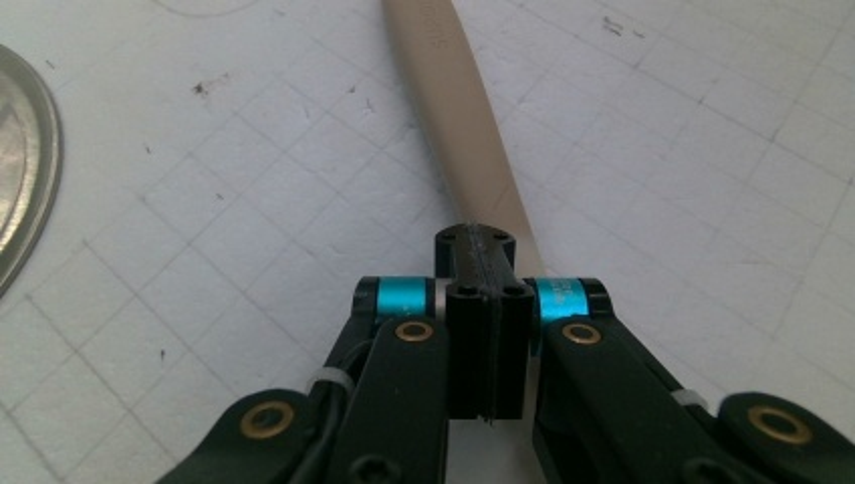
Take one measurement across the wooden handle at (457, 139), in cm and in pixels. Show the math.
True span ~ 2.0 cm
Edge pixels: (432, 148), (497, 126)
Apparent span = sqrt((497 - 432)**2 + (148 - 126)**2) = 69 px
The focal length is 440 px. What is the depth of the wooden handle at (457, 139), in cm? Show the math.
Depth = focal length * true span / apparent span = 440 * 2.0 / 69 = 12.8 cm
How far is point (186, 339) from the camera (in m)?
0.119
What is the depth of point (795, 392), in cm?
11.0
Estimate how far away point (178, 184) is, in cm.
13.7
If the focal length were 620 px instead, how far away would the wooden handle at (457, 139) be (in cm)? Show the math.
Depth = focal length * true span / apparent span = 620 * 2.0 / 69 = 18.0 cm
